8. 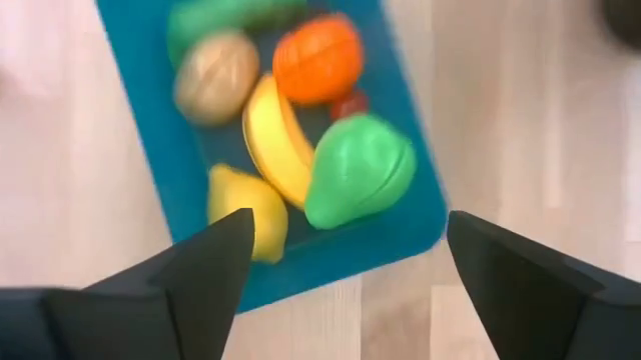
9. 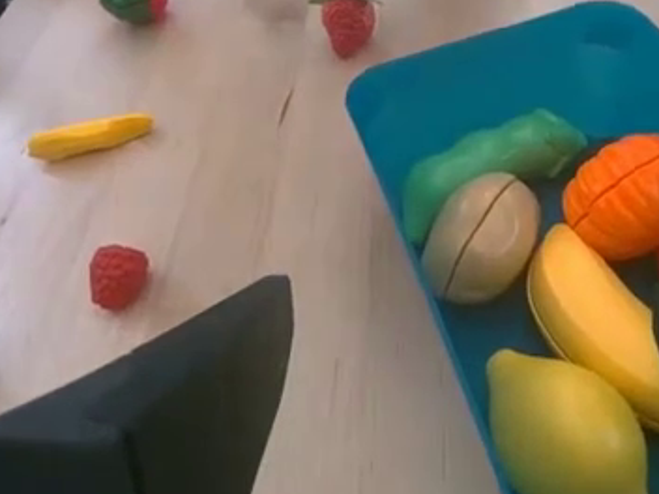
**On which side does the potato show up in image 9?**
Right.

